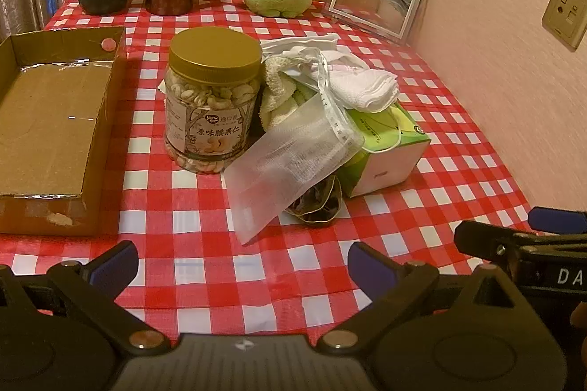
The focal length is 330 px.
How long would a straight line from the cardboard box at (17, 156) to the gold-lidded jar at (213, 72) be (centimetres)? 27.5 centimetres
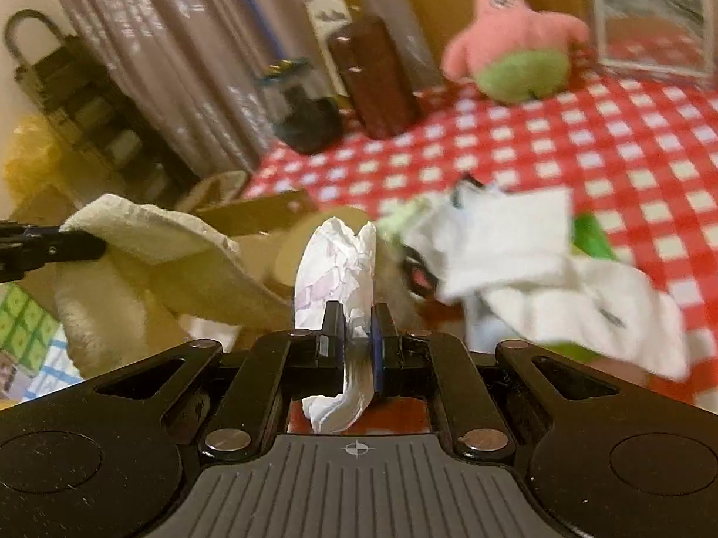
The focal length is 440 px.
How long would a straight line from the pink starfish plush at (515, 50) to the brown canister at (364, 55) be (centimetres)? 23.9 centimetres
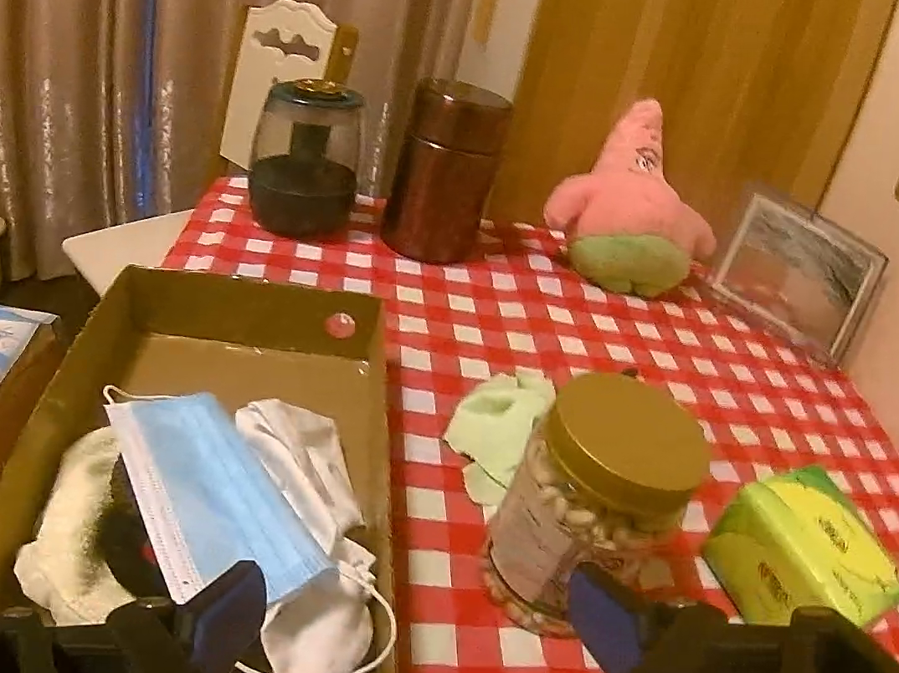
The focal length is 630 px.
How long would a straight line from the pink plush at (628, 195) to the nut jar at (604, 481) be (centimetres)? 49.6 centimetres
